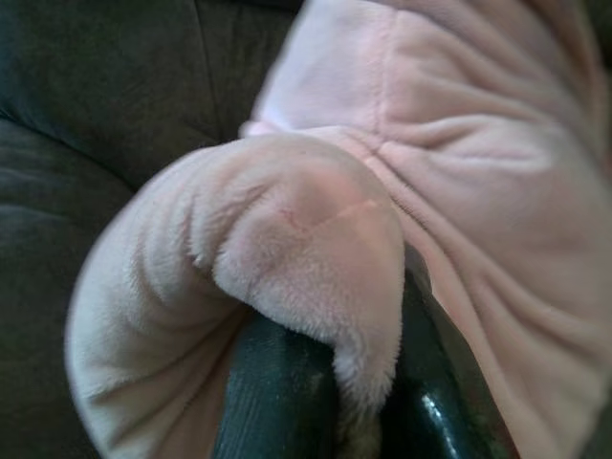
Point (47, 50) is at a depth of 44.1cm.
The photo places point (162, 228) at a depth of 7.0cm.
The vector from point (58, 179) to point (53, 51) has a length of 14.6cm.
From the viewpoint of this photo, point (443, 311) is 6.6cm away.
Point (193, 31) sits 48.6cm from the camera.
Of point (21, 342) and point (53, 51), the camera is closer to point (21, 342).
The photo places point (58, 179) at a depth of 45.8cm.
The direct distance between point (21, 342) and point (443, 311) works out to 35.4cm.
